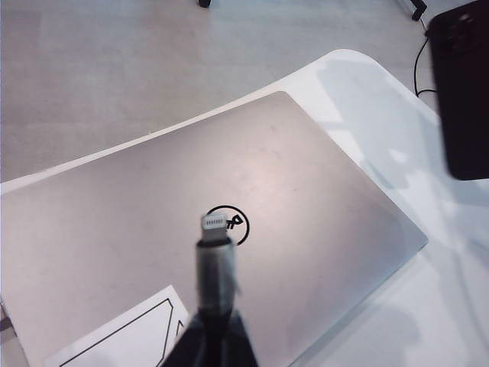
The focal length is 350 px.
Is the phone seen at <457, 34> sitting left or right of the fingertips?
right
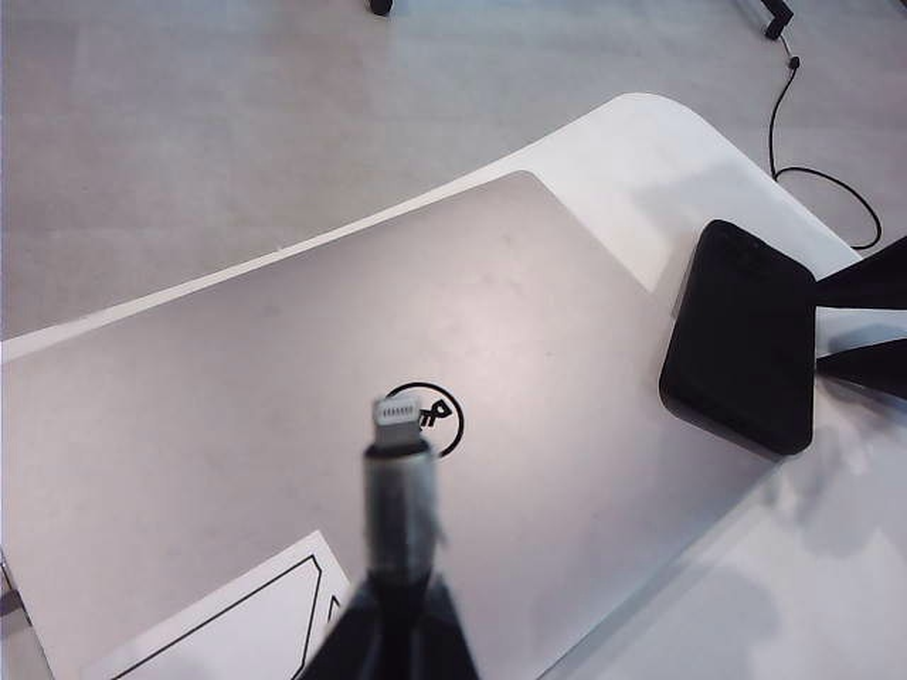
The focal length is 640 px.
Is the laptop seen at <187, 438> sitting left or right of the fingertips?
left
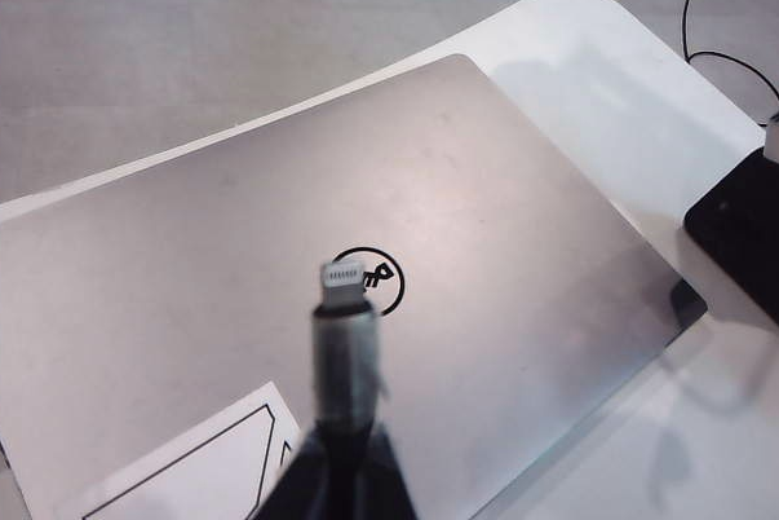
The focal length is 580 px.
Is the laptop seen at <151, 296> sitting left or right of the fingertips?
left
